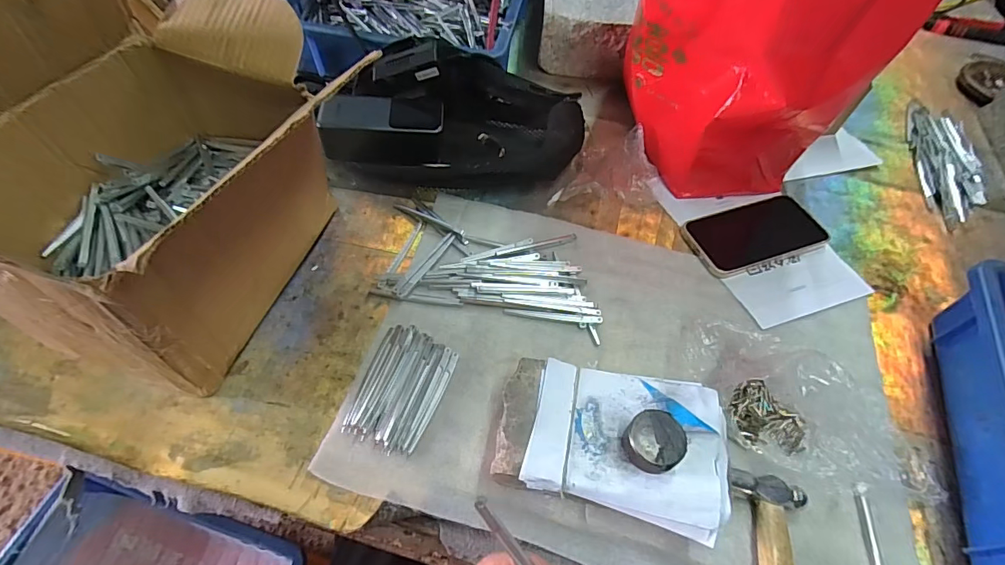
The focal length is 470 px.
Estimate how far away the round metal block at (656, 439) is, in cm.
32.5
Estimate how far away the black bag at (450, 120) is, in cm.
53.2
